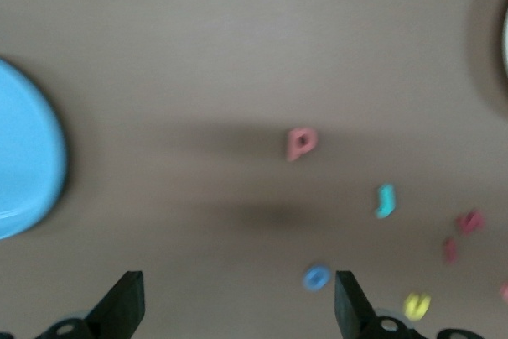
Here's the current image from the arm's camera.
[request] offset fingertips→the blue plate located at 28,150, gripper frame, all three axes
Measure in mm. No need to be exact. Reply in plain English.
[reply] The gripper-frame move from the fingertips to the blue plate located at 28,150 is 230 millimeters left, 52 millimeters up and 172 millimeters forward.
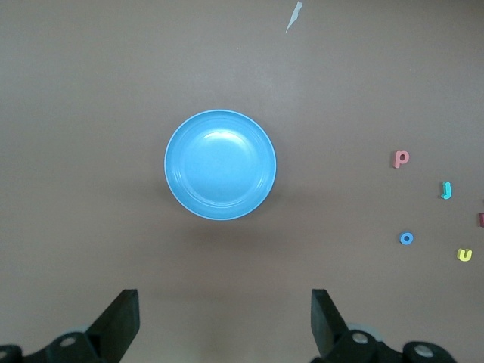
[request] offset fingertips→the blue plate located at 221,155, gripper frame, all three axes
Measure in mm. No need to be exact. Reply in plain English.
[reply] The gripper-frame move from the fingertips to the blue plate is 33 millimeters left, 83 millimeters up and 379 millimeters forward.
